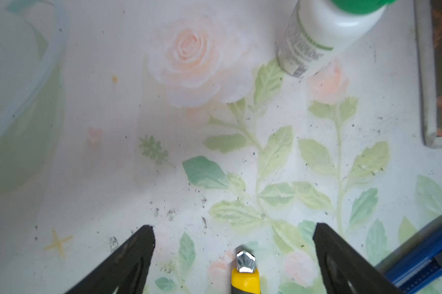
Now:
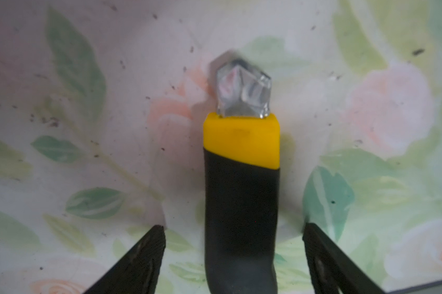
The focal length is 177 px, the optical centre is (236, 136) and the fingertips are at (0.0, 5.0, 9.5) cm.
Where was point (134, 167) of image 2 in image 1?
[197, 292]
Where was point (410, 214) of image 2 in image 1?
out of view
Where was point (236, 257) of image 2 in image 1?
out of view
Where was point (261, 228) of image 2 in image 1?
out of view
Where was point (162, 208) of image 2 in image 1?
out of view
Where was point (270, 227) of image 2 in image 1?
out of view
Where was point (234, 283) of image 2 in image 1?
out of view
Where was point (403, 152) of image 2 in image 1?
[312, 284]
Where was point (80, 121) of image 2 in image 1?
[180, 270]
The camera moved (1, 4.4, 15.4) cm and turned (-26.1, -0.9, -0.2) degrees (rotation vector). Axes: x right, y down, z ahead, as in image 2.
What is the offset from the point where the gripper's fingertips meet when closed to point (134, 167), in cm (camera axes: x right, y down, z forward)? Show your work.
Same point in image 1: (197, 292)
Lens distortion: small
With the camera's turn undone = (197, 292) rotated by (26.1, 0.9, 0.2) degrees = (208, 184)
Disparity in x = 208 - 134 = 74 px
Pixels from centre = 208 - 236 = -28 px
Depth = (focal length · move right - pixels from centre · move ahead) / disparity = (177 · 1 - (-28) · 15.4) / 74 = (177 - (-431.2)) / 74 = 608.2 / 74 = 8.2 cm
Right of the camera = (x - centre x) · depth / focal length = (134 - 236) · 8.2 / 177 = -4.7 cm
Down from the camera = (y - centre y) · depth / focal length = (167 - 136) · 8.2 / 177 = 1.4 cm
From the fingertips = (right, down, depth) - fingertips = (-4.7, 1.4, 8.2) - (0.0, 5.0, 9.5) = (-4.7, -3.6, -1.3) cm
Is that point where the fingertips would close? no
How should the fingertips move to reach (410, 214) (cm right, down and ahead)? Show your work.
Same point in image 1: out of view, so can't triangulate
Depth by eye ≈ 9.2 cm
Right of the camera ≈ 9.1 cm
Down from the camera ≈ 3.8 cm
From the fingertips = (right, down, depth) - fingertips = (9.1, 3.8, 9.2) - (0.0, 5.0, 9.5) = (9.1, -1.2, -0.3) cm
Is that point where the fingertips would close? no
